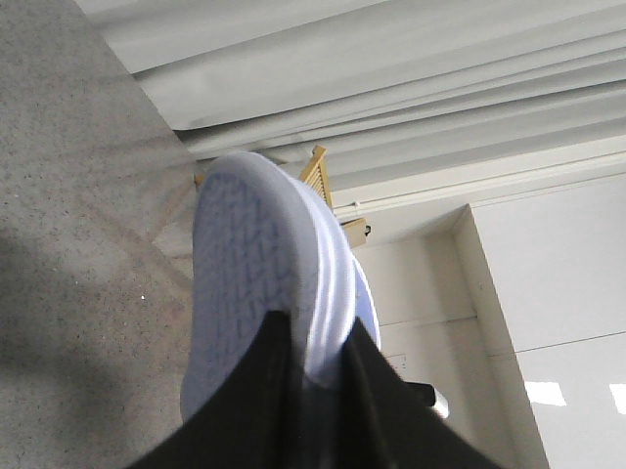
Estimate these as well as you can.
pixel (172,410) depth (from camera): 66.0 cm
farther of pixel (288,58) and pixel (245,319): pixel (288,58)
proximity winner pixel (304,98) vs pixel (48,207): pixel (48,207)
